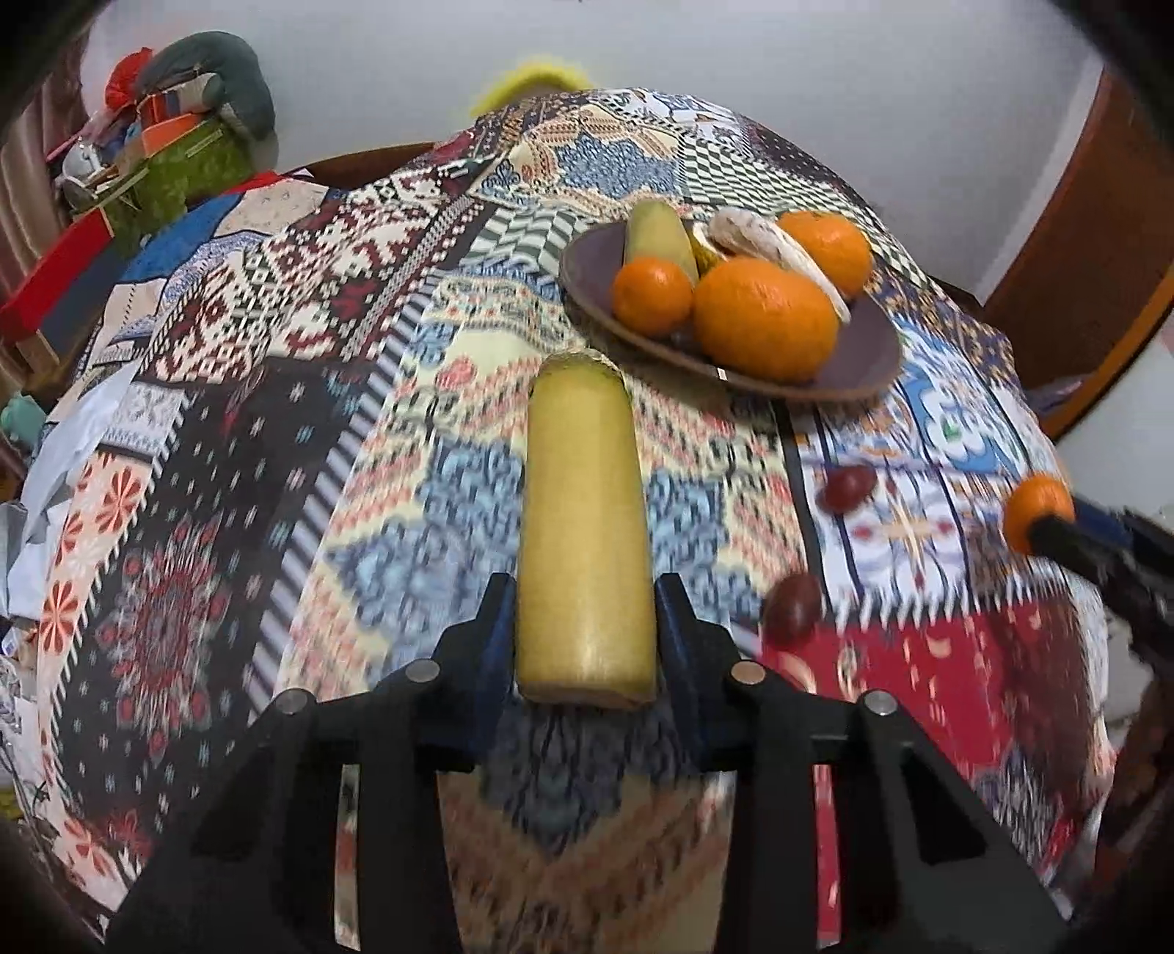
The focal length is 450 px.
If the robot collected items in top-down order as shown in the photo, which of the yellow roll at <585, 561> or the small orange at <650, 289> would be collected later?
The yellow roll.
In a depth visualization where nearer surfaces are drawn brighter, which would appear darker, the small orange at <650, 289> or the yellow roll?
The small orange.
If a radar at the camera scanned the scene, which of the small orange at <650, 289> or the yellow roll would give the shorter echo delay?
The yellow roll.
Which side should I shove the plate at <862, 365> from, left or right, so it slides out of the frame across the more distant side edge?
Right.
